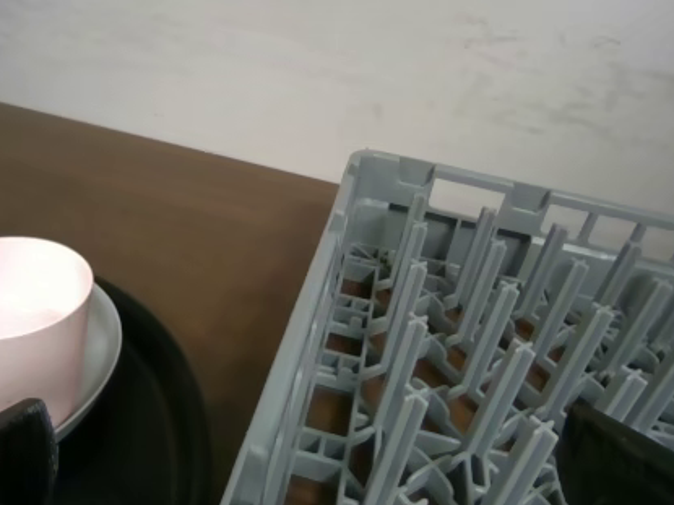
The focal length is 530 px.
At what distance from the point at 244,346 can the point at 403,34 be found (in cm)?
36.7

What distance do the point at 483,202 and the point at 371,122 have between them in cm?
16.0

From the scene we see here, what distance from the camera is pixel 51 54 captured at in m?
0.620

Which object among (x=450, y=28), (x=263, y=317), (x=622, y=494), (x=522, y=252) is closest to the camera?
(x=622, y=494)

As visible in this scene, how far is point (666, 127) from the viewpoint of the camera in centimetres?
55.0

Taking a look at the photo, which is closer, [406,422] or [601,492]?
[601,492]

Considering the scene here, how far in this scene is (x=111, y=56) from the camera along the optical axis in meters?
0.609

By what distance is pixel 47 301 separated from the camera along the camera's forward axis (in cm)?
26.7

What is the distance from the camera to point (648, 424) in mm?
349

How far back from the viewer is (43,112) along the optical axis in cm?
67.1

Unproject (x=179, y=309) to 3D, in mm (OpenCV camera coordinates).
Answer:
(-119, 43, 391)

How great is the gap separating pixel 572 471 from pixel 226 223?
0.452 m

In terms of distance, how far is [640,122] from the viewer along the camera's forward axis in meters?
0.551

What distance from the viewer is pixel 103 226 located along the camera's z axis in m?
0.468

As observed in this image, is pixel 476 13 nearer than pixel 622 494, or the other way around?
pixel 622 494

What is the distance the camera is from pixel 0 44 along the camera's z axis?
625mm

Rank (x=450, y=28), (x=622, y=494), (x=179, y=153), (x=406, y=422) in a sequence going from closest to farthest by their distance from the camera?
1. (x=622, y=494)
2. (x=406, y=422)
3. (x=450, y=28)
4. (x=179, y=153)

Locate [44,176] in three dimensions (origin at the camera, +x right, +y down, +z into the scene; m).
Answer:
(-0.307, -0.080, 0.530)

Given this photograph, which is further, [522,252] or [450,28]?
[450,28]

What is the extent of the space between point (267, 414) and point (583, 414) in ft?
0.403

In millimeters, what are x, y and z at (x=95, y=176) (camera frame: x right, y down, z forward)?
(-262, -82, 550)

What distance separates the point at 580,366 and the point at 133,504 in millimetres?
266

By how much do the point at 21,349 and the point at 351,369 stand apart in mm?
200
